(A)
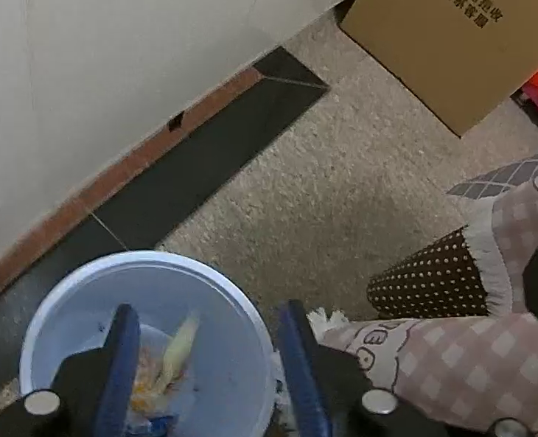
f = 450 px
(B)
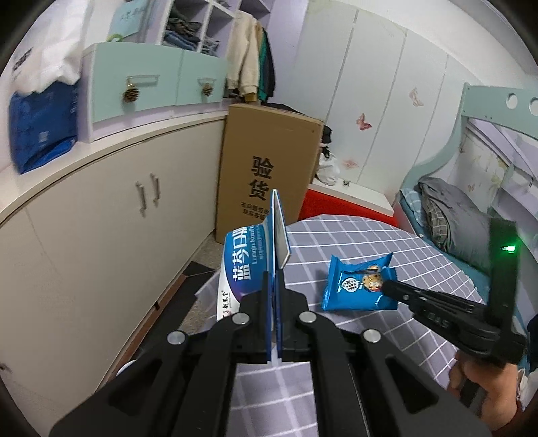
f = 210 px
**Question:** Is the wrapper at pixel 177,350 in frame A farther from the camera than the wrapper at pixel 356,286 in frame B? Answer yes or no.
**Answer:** yes

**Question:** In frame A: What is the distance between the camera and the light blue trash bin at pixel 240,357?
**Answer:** 48.7 centimetres

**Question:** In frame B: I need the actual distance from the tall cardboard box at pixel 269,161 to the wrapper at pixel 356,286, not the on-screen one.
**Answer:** 81.4 centimetres

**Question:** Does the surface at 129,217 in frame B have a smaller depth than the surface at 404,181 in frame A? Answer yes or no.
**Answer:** yes

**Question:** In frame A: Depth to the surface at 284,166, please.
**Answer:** 87.3 centimetres

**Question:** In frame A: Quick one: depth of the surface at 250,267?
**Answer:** 76.8 centimetres

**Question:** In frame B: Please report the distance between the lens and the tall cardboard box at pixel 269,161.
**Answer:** 94.1 centimetres

